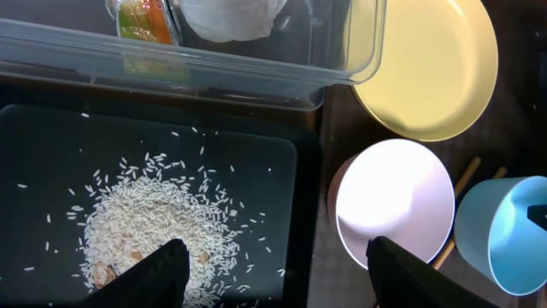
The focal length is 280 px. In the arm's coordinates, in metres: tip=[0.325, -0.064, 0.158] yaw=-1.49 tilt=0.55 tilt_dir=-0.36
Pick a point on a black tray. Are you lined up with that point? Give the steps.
Black tray: pixel (46, 131)
Spot straight below the gripper: (229, 197)
Offset right in the image ≈ -0.146 m
Offset up in the image ≈ 0.055 m
Image right, in the arm's axes = (cos(yaw), sin(yaw)) = (cos(-1.49), sin(-1.49)) = (0.081, -0.997)
Image up, in the arm's axes = (-sin(yaw), cos(yaw)) = (0.997, 0.081)
Move = offset right * image right + offset up * image up = -0.146 * (0.081, -0.997) + 0.055 * (0.997, 0.081) = (0.043, 0.150) m
New position = tip + move = (0.325, -0.064) + (0.043, 0.150) = (0.368, 0.086) m
Length of the move = sqrt(0.043^2 + 0.150^2) = 0.156 m
Lined up (within 0.02 m)? 0.156 >= 0.02, so no
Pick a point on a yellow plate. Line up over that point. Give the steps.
Yellow plate: pixel (426, 93)
Spot straight below the gripper: (229, 197)
Offset right in the image ≈ 0.211 m
Offset up in the image ≈ 0.108 m
Image right, in the arm's axes = (cos(yaw), sin(yaw)) = (cos(-1.49), sin(-1.49)) = (0.081, -0.997)
Image up, in the arm's axes = (-sin(yaw), cos(yaw)) = (0.997, 0.081)
Move = offset right * image right + offset up * image up = 0.211 * (0.081, -0.997) + 0.108 * (0.997, 0.081) = (0.125, -0.202) m
New position = tip + move = (0.325, -0.064) + (0.125, -0.202) = (0.450, -0.266) m
Length of the move = sqrt(0.125^2 + (-0.202)^2) = 0.238 m
Lined up before the move (within 0.02 m)? 0.238 >= 0.02, so no
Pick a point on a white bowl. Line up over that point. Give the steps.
White bowl: pixel (396, 191)
Spot straight below the gripper: (229, 197)
Offset right in the image ≈ 0.170 m
Offset up in the image ≈ 0.003 m
Image right, in the arm's axes = (cos(yaw), sin(yaw)) = (cos(-1.49), sin(-1.49)) = (0.081, -0.997)
Image up, in the arm's axes = (-sin(yaw), cos(yaw)) = (0.997, 0.081)
Move = offset right * image right + offset up * image up = 0.170 * (0.081, -0.997) + 0.003 * (0.997, 0.081) = (0.017, -0.169) m
New position = tip + move = (0.325, -0.064) + (0.017, -0.169) = (0.342, -0.233) m
Length of the move = sqrt(0.017^2 + (-0.169)^2) = 0.170 m
Lined up before the move (within 0.02 m)? 0.170 >= 0.02, so no
